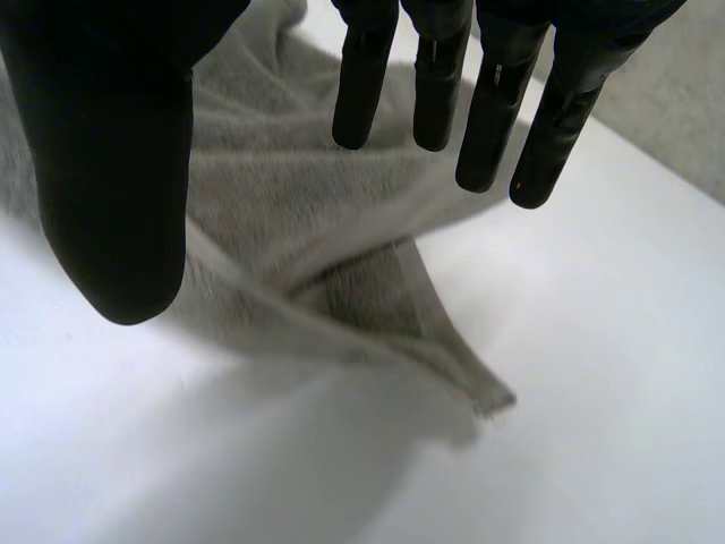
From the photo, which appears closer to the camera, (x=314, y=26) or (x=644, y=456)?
(x=644, y=456)

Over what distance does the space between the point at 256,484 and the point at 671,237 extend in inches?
18.39

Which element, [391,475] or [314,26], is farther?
[314,26]

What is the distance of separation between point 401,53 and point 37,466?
548 millimetres

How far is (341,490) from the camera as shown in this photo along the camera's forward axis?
262 mm

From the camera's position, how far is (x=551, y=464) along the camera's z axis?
11.83 inches

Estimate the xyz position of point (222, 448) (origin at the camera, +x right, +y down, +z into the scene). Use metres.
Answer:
(-0.080, 0.105, 0.260)

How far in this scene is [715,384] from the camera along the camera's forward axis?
1.216 ft

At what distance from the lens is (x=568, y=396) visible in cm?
33.1

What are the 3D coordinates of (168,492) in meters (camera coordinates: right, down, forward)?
(-0.105, 0.123, 0.243)

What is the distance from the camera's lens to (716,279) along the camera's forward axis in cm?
44.3

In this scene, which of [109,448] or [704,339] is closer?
[109,448]

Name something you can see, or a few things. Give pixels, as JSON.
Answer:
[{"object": "towel", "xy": [295, 215]}]

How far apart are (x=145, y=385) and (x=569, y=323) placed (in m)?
0.319

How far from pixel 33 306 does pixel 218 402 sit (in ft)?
0.440

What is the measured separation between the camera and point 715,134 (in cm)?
54.1

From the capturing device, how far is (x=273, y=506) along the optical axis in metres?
0.250

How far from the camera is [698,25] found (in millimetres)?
513
